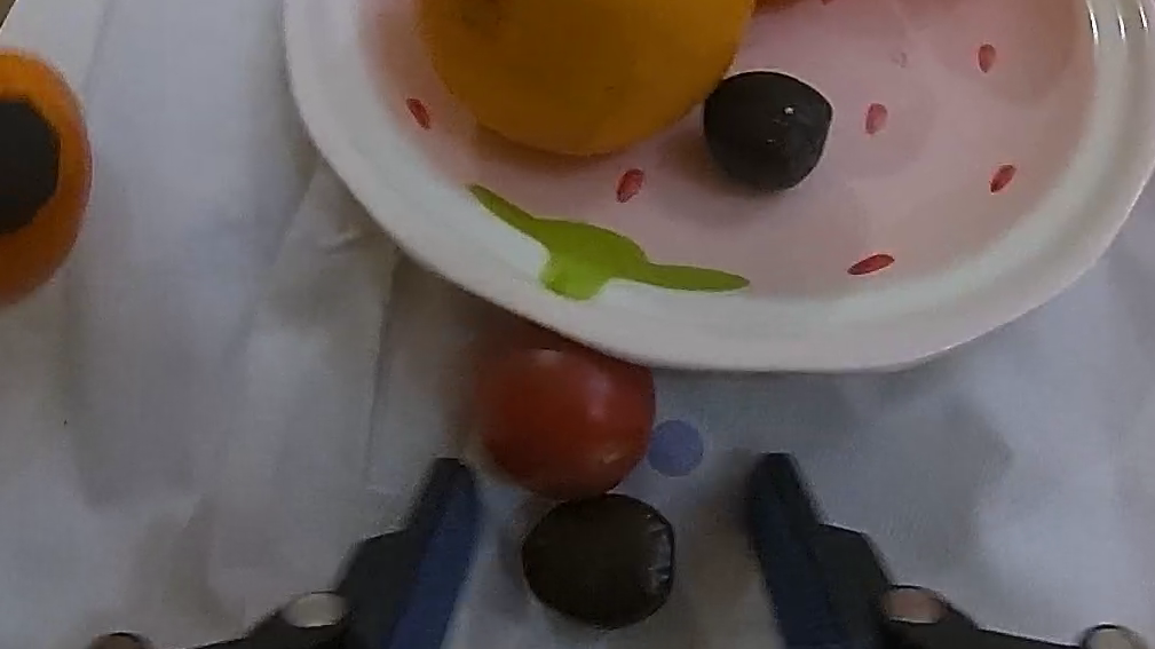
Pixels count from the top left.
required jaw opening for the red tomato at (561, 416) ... 28 mm
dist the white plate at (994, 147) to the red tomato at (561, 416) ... 107 mm
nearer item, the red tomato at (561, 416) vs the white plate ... the red tomato
